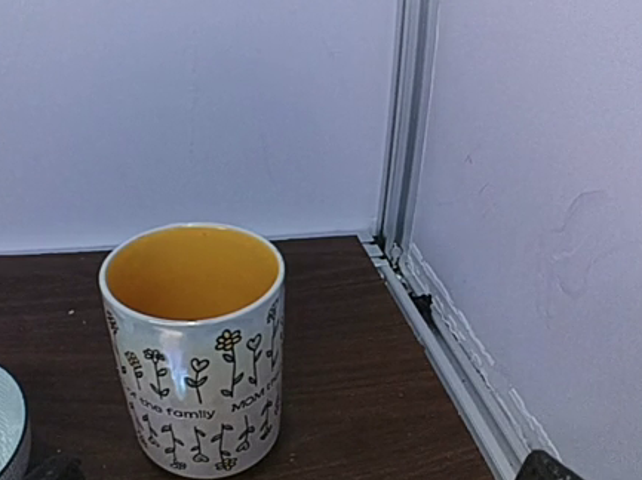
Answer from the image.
* **width of the flowered mug in scene:** 8 cm
* **depth reading for the flowered mug:** 20 cm
